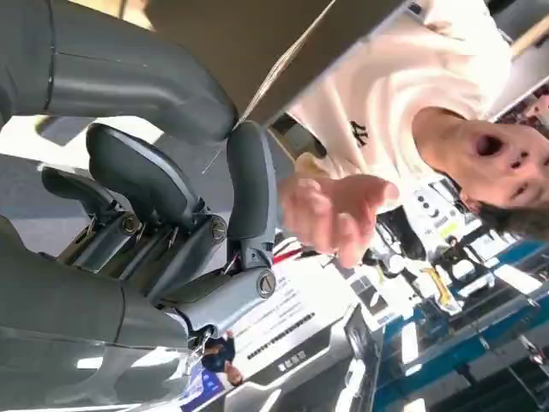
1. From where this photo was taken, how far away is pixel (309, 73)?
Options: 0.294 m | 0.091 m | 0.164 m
0.294 m
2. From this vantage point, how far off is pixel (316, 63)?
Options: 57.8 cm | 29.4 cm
29.4 cm
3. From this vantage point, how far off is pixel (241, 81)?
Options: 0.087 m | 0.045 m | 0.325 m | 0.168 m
0.325 m
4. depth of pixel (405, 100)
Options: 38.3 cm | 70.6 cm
70.6 cm
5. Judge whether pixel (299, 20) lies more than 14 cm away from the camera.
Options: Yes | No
Yes
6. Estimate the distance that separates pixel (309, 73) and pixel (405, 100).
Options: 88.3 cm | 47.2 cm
47.2 cm
